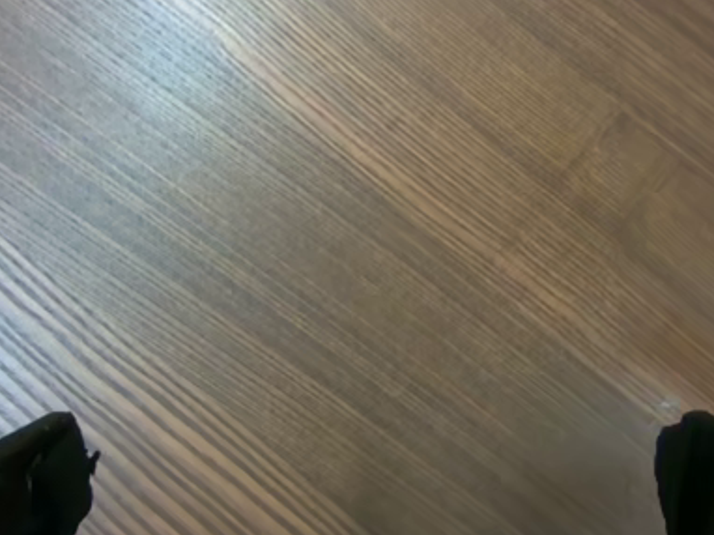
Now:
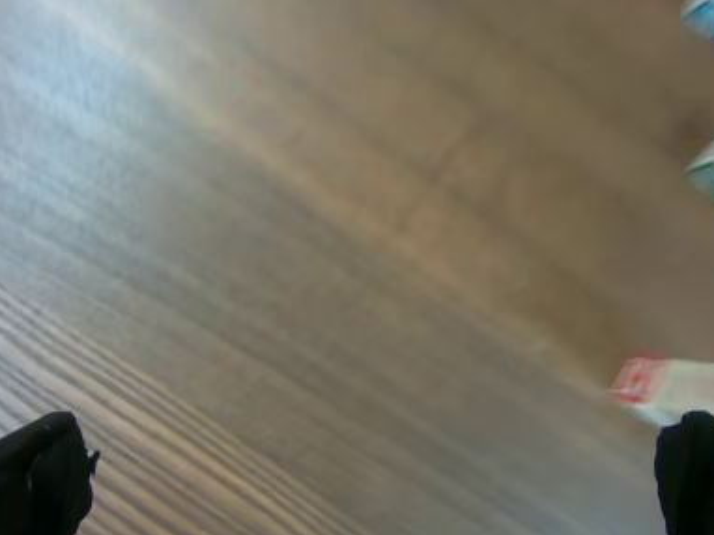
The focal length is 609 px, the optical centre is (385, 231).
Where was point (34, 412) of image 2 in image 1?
[82, 422]
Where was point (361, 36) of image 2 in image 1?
[482, 1]
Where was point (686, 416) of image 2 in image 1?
on the gripper
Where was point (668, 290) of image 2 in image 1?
out of view
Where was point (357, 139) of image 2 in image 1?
[467, 131]
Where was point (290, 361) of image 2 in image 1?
[365, 394]
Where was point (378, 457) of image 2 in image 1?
[459, 514]
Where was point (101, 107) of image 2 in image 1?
[169, 79]
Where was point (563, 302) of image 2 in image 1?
[707, 351]
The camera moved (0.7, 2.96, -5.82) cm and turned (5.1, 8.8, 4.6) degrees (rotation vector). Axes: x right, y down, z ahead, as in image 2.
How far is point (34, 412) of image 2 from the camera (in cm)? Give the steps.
In image 1: (82, 422)
Lens distortion: small
With the camera's turn undone = (82, 422) rotated by (-5.1, -8.8, -4.6) degrees = (-38, 537)
Parallax in y = 537 - 412 = 125 px
Pixels from centre = 537 - 231 = 306 px
Depth = (focal length * move down - pixels from centre * move ahead) / parallax = (609 * 2.96 - 306 * (-5.82)) / 125 = (1802.64 - (-1780.92)) / 125 = 3583.56 / 125 = 28.7 cm
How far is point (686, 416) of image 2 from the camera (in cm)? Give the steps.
In image 1: it moves with the camera, so can't triangulate
Estimated depth: about 9.4 cm
